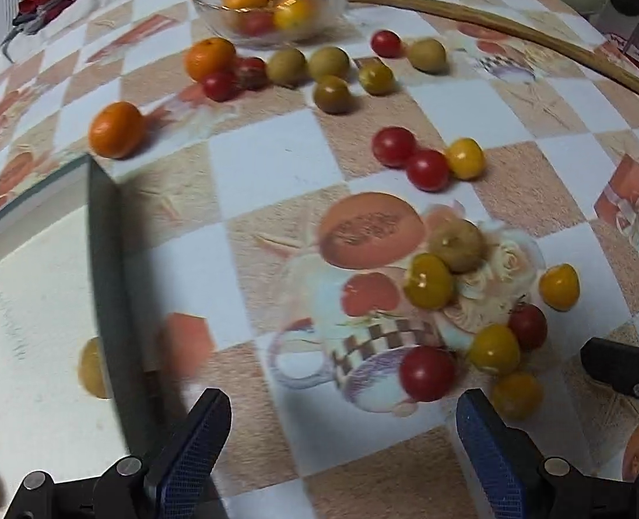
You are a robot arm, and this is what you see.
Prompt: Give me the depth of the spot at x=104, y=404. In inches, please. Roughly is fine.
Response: 6 in

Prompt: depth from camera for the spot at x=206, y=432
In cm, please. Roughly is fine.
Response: 9 cm

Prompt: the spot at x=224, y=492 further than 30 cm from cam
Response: no

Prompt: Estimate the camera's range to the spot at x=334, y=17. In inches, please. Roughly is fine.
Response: 9 in

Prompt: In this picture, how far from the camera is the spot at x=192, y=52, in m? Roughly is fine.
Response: 0.21 m

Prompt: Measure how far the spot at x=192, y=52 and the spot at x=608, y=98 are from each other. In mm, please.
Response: 344 mm

